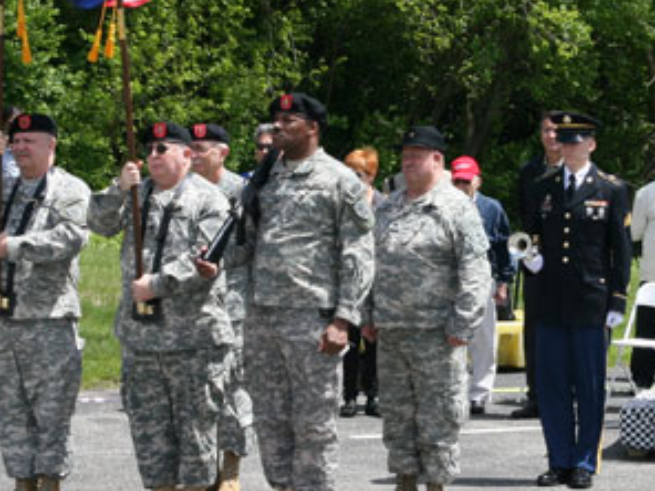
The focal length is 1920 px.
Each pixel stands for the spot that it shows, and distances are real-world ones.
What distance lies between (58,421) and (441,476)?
73.3 inches

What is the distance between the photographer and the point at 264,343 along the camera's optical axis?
28.9 ft

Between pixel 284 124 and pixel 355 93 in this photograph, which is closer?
pixel 284 124

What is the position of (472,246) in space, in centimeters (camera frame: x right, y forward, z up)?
(71, 947, -1)

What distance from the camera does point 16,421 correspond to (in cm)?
920

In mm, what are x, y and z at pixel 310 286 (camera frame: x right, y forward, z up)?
(-74, 8690, -184)

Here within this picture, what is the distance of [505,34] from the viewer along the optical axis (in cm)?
3398

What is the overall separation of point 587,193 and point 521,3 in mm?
22235

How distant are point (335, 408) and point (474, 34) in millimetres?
25945

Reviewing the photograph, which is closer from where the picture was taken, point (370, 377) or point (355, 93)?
point (370, 377)

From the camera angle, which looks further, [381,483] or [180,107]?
[180,107]

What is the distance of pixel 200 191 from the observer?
29.8 ft

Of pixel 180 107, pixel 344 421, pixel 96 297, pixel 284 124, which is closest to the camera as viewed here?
pixel 284 124

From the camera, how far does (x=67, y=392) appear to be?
9.13 metres

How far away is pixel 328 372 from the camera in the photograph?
8735mm

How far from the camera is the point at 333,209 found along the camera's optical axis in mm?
8754

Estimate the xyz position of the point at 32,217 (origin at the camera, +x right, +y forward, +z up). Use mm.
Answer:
(-1384, 9133, 131)

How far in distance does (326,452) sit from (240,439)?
1.23 meters

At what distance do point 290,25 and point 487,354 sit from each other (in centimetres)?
2000

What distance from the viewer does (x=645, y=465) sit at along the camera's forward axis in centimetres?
1154

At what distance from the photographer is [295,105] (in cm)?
885

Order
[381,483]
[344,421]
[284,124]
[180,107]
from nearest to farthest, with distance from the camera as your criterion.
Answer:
[284,124], [381,483], [344,421], [180,107]

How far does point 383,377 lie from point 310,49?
26.3 m
